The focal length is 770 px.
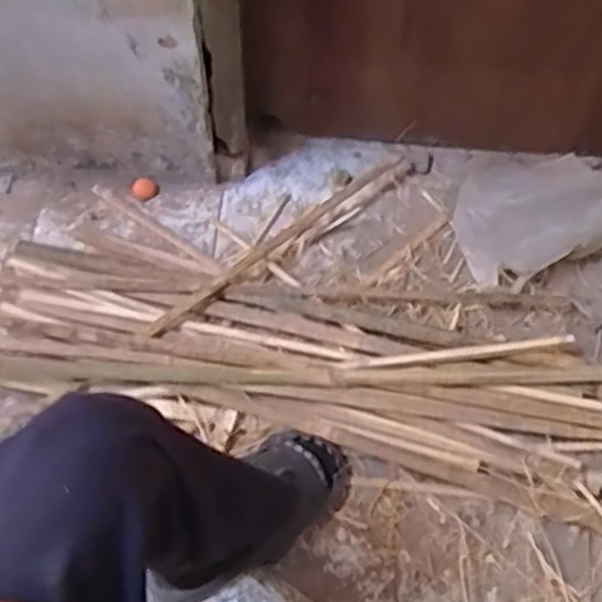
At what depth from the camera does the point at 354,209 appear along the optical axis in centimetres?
134.8

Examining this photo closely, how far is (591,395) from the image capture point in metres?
1.12

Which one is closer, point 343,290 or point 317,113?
point 343,290

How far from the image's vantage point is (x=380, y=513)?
1.05 m

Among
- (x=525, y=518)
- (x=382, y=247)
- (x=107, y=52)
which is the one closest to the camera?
(x=525, y=518)

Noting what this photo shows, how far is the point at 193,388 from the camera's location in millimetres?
1114

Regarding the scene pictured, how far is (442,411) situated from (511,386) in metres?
0.11

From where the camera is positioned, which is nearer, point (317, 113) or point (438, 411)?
point (438, 411)

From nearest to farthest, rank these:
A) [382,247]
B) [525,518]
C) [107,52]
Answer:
[525,518], [107,52], [382,247]

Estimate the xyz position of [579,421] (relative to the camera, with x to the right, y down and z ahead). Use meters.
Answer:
(0.405, 0.175, 1.102)

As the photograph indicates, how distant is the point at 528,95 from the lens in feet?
4.40

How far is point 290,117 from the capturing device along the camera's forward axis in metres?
1.42

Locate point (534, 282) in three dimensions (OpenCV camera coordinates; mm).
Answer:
(383, -30, 1253)

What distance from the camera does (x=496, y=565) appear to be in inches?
39.80

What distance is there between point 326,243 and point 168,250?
26.8cm

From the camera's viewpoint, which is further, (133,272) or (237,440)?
(133,272)

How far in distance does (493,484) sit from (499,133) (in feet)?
2.24

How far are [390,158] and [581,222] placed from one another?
351mm

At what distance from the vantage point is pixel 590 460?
1.09 meters

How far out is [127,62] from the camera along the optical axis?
1.17 m

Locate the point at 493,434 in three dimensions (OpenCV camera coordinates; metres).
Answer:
(0.275, 0.191, 1.083)

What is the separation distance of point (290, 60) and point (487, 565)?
0.86 m

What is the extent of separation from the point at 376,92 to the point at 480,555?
2.609 ft
